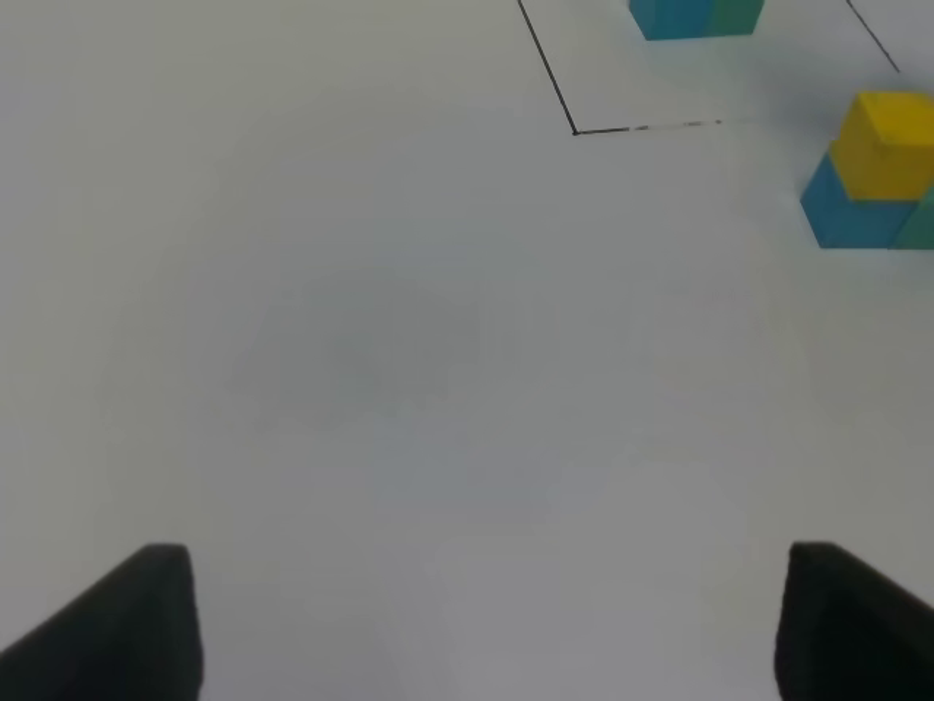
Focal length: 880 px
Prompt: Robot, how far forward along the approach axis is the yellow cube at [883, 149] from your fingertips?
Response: 34.8 centimeters

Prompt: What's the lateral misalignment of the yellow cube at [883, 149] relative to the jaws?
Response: 20.3 centimeters to the right

